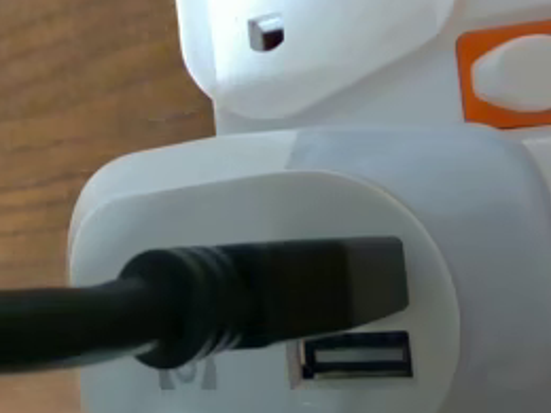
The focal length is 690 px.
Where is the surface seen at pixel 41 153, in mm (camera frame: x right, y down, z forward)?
(-60, -14, 172)

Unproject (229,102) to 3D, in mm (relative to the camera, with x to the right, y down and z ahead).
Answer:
(-8, -18, 119)

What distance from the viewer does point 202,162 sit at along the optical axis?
0.091 m

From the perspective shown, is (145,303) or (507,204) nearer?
(145,303)

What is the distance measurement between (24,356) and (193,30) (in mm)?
91

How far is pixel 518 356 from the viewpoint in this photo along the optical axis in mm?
77

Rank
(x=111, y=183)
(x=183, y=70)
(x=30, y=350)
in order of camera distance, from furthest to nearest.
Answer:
(x=183, y=70) > (x=111, y=183) > (x=30, y=350)

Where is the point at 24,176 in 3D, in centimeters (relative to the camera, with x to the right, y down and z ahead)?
(-6.6, -0.8, 17.4)

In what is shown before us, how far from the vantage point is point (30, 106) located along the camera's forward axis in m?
0.174

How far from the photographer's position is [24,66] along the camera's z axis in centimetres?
17.5

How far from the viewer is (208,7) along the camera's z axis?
120 mm

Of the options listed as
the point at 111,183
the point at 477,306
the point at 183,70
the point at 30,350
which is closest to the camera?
the point at 30,350

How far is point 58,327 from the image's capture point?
4.0cm

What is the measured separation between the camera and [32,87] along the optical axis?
0.570 ft

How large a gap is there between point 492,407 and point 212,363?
0.108 ft

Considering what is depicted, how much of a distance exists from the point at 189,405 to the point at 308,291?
0.039 metres

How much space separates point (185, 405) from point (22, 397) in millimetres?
104

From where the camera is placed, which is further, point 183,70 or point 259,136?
point 183,70

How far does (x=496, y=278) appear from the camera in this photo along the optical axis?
0.254ft

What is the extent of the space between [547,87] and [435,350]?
5.1cm

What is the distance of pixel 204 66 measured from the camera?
0.394 ft

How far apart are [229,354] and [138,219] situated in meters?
0.022

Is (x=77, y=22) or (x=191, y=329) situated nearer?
(x=191, y=329)
